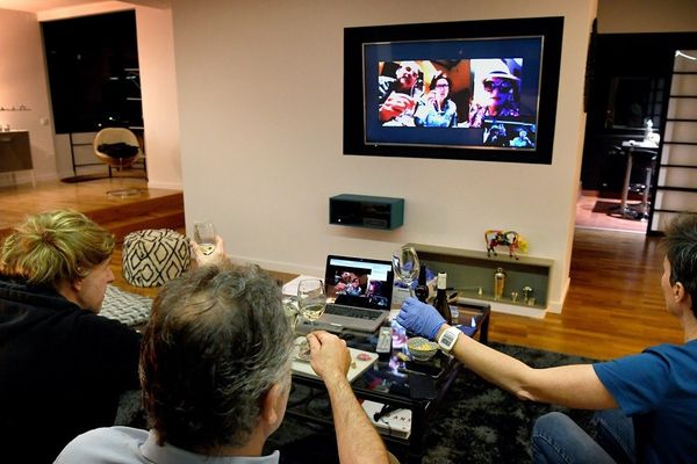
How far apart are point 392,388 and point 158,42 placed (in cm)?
626

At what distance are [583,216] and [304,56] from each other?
4.59 metres

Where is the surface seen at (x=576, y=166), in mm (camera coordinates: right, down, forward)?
(1564, -450, 3762)

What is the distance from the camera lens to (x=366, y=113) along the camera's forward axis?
411cm

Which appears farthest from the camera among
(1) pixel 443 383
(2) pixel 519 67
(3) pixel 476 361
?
(2) pixel 519 67

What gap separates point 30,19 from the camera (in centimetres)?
782

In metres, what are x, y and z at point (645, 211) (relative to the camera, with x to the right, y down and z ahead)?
(3.80, -0.26, 7.03)

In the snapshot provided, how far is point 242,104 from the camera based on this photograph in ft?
14.9

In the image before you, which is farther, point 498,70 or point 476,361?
point 498,70

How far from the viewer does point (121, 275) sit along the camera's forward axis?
15.1ft

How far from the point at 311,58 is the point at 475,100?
1.30 m

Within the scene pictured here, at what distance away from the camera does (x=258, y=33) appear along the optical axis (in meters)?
4.34

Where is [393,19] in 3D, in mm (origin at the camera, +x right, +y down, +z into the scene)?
(317, -1510, 3889)

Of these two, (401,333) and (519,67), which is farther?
(519,67)

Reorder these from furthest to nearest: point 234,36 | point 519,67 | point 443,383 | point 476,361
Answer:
point 234,36
point 519,67
point 443,383
point 476,361

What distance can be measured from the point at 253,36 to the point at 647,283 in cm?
377

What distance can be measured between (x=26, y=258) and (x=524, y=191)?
3.15 m

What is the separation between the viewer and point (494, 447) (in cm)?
227

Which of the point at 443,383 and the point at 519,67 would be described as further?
the point at 519,67

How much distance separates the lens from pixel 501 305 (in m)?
3.87

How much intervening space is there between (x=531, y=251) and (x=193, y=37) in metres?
3.22

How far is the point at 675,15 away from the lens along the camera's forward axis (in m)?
5.61

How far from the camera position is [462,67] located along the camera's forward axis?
12.3ft
